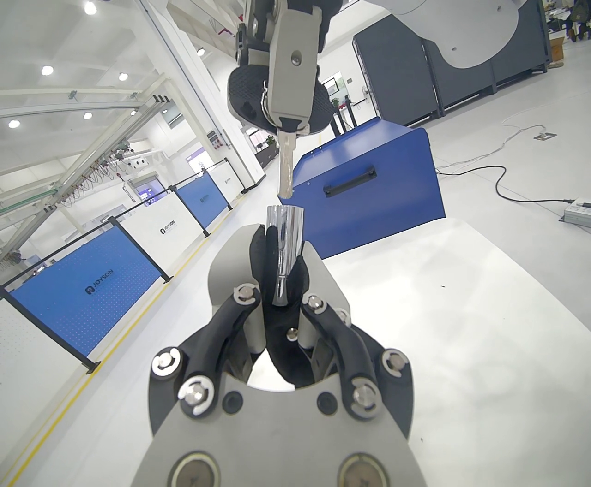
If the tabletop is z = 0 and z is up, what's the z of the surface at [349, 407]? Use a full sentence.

Relative to the tabletop, the height of the surface at [349, 407] is 27.9 centimeters.

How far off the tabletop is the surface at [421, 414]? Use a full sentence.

The surface at [421, 414] is 0.0 centimeters above the tabletop.

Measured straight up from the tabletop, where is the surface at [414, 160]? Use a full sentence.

Relative to the tabletop, the height of the surface at [414, 160] is 14.7 centimeters.

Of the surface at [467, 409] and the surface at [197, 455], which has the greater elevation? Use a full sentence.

The one that's higher is the surface at [197, 455].

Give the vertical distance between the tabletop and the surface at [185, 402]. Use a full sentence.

Measured up from the tabletop, the surface at [185, 402] is at 30.0 centimeters.

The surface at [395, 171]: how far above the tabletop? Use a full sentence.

The surface at [395, 171] is 13.7 centimeters above the tabletop.

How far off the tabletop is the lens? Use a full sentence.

The lens's height over the tabletop is 34.3 centimeters.

